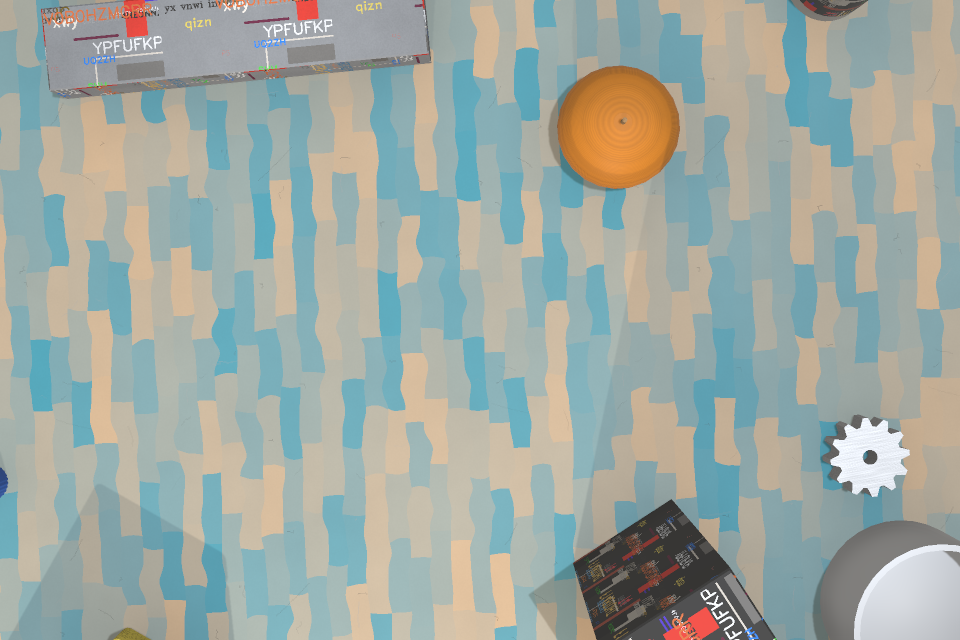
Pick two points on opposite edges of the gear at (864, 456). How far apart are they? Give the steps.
Physical size ≈ 3.7 cm
Edge pixels: (844, 483), (887, 427)
Size in pixels = √((887 − 844)² + (483 − 427)²) = 71 px
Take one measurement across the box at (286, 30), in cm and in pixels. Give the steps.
Physical size ≈ 19.3 cm
Edge pixels: (46, 54), (426, 17)
Size in pixels = √((426 − 46)² + (54 − 17)²) = 382 px
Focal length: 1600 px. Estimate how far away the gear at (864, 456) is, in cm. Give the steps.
Distance = focal length × physical size / size in pixels = 1600 × 3.7 / 71 = 83.4 cm
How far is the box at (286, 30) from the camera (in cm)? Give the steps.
Distance = focal length × physical size / size in pixels = 1600 × 19.3 / 382 = 80.8 cm
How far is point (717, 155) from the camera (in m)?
0.844
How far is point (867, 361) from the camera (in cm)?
84.6
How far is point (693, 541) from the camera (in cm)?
72.5
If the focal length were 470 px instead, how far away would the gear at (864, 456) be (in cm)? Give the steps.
Distance = focal length × physical size / size in pixels = 470 × 3.7 / 71 = 24.5 cm
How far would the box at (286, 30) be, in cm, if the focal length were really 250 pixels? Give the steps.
Distance = focal length × physical size / size in pixels = 250 × 19.3 / 382 = 12.6 cm
